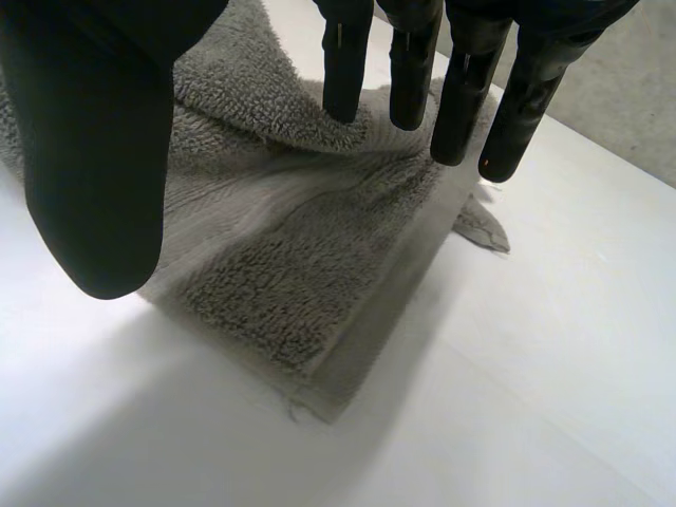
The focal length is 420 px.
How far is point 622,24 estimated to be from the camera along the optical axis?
0.52m

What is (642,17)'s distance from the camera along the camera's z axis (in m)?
0.50

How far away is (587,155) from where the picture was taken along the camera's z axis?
20.91 inches

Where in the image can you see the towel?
(284, 264)

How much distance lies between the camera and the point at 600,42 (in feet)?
1.75

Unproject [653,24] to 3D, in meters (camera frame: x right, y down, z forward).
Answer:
(0.387, -0.274, 0.502)

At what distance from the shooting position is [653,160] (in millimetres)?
558

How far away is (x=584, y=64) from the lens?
1.811 ft

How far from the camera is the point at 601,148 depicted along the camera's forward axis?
566mm

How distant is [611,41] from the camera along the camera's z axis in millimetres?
528
